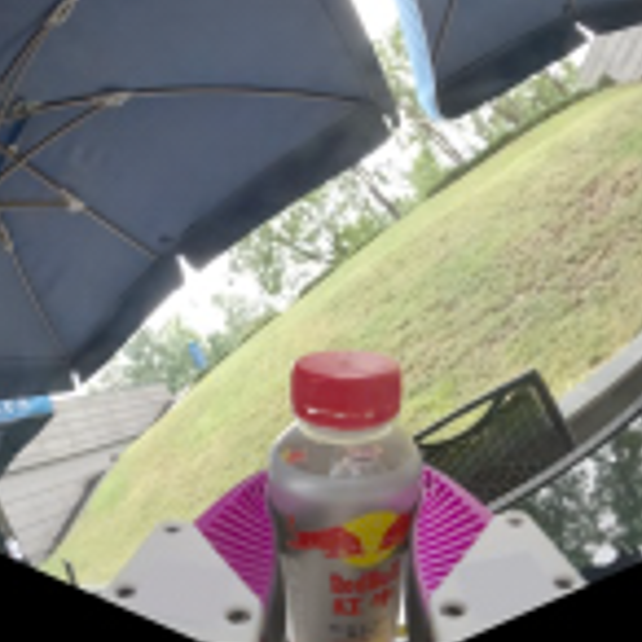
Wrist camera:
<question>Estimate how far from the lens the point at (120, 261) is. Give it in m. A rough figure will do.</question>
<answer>1.82 metres.</answer>
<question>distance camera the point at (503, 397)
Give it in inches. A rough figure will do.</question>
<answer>Roughly 33 inches from the viewpoint.</answer>
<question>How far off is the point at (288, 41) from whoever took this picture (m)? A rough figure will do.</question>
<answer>The point at (288, 41) sits about 1.15 metres away.</answer>
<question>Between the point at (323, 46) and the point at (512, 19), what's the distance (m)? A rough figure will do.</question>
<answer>approx 1.00 metres</answer>
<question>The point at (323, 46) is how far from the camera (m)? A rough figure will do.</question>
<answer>It's about 1.21 metres away.</answer>
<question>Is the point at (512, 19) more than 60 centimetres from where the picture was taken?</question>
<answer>yes</answer>
